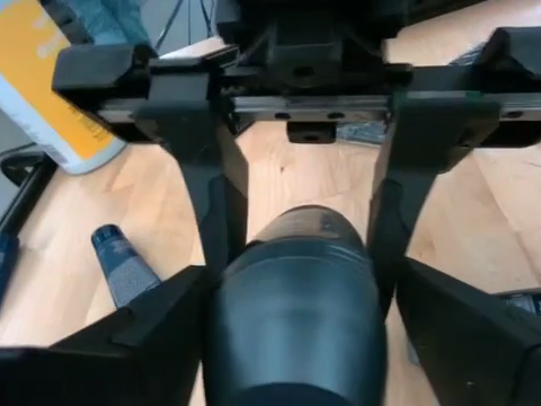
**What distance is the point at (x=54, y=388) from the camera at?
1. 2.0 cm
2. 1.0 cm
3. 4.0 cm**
3

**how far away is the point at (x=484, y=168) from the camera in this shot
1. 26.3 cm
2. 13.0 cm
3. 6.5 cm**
1

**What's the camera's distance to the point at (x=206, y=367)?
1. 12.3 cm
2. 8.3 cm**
2

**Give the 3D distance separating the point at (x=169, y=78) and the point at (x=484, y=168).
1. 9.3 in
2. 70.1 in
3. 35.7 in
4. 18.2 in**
1

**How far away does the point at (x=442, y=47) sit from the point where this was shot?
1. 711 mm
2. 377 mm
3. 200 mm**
2

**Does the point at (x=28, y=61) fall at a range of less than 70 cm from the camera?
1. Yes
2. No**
1

